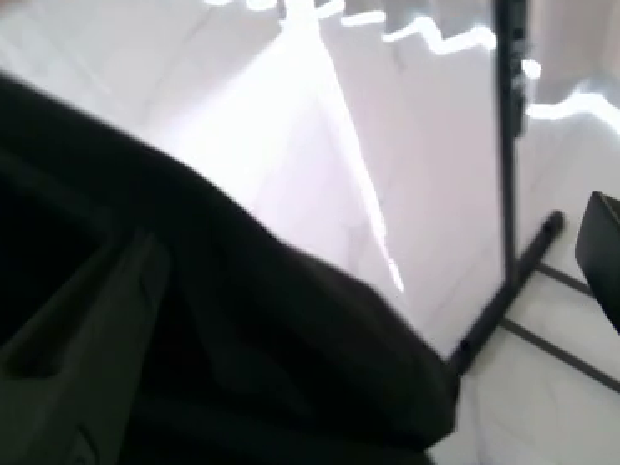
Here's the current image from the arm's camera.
camera range to the spot at <398, 213> - 126 cm.
the spot at <572, 156> to the spot at <203, 137> straight line - 100 cm.
farther from camera (the spot at <552, 276> vs the spot at <453, 188>) - The spot at <453, 188>.
the spot at <468, 92> distance to camera - 136 cm.
